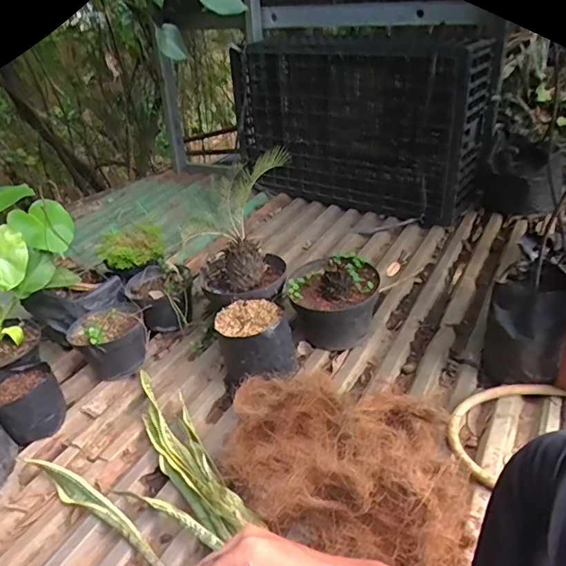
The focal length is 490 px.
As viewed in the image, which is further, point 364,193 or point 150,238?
point 364,193

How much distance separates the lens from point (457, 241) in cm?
158.9

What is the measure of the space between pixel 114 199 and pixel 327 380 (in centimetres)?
145.6

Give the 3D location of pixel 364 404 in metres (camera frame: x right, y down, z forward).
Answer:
(0.133, 0.199, 0.807)

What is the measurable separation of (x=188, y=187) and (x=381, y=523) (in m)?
1.622

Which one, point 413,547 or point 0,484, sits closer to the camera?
point 413,547

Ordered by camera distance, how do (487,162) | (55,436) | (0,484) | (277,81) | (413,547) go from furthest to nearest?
(277,81) > (487,162) > (55,436) > (0,484) > (413,547)

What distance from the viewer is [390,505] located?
0.705 m

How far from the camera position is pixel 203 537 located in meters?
0.766

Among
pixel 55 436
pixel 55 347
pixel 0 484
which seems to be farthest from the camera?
pixel 55 347

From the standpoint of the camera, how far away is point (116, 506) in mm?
853

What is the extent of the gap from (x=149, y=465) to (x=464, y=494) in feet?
1.828

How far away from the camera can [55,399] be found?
3.364ft

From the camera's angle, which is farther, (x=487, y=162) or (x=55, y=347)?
(x=487, y=162)

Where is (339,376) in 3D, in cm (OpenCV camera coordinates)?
(13.4, 22.1, 115.8)

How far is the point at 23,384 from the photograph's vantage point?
3.298ft

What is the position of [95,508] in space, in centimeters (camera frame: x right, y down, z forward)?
(-32.1, 38.6, 84.0)

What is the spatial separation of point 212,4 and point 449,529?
4.018 feet

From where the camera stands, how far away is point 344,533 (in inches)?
27.97

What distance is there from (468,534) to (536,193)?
1.099 meters

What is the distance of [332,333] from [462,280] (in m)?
0.473

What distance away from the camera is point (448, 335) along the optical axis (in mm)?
1174

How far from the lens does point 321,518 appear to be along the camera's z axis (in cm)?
72.7
